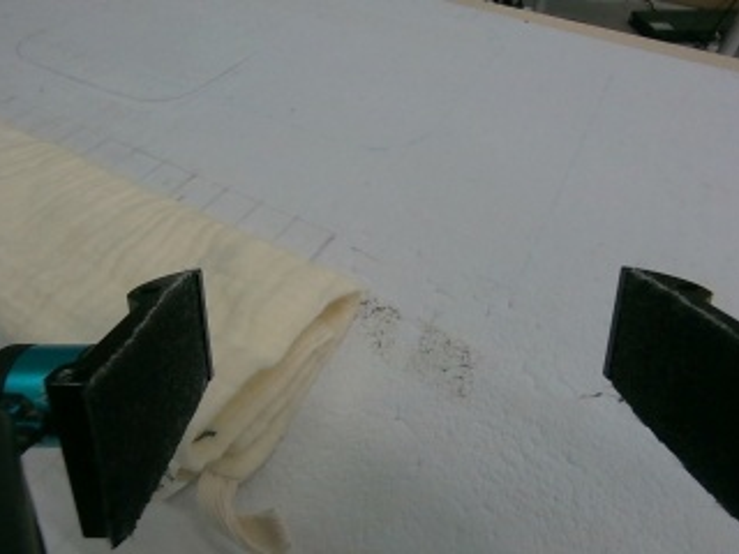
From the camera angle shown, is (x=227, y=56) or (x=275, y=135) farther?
(x=227, y=56)

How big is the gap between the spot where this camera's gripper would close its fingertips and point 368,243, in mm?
98

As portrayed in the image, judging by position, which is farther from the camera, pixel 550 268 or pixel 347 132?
pixel 347 132

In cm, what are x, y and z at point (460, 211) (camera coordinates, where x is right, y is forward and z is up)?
(4.0, 22.4, 2.9)

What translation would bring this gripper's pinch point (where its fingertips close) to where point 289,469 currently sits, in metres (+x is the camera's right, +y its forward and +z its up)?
(-0.029, 0.033, -0.050)

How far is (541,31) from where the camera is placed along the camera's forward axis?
0.353 m

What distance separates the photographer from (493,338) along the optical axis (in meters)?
0.180

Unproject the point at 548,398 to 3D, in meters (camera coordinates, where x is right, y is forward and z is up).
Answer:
(0.058, 0.165, -0.039)

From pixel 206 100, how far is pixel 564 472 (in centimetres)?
25.2

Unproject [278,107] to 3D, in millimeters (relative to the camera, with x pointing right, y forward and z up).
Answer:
(-51, 276, 94)

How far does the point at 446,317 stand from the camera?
0.608 ft

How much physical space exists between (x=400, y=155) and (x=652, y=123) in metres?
0.145

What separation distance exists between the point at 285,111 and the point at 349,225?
3.78 inches

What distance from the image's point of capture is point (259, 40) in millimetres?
329

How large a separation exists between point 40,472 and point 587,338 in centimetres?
17.9

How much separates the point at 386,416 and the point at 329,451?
0.069 feet

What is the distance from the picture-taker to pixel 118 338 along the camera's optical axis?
72 millimetres

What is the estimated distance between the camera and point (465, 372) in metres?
0.170

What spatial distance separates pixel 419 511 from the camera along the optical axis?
0.459 feet

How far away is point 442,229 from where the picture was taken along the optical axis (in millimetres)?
216

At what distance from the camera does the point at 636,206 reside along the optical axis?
9.08 inches

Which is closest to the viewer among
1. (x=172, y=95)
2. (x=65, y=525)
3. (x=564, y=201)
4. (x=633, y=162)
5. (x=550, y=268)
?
(x=65, y=525)

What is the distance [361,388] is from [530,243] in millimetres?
99

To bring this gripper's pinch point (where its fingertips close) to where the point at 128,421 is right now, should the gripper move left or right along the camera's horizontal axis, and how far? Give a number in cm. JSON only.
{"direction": "left", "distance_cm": 3.9}

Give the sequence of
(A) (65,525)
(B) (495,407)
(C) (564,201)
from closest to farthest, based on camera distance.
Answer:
(A) (65,525), (B) (495,407), (C) (564,201)

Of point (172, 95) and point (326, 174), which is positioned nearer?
point (326, 174)

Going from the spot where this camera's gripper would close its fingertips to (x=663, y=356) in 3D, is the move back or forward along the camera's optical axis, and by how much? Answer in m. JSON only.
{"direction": "back", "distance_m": 0.027}
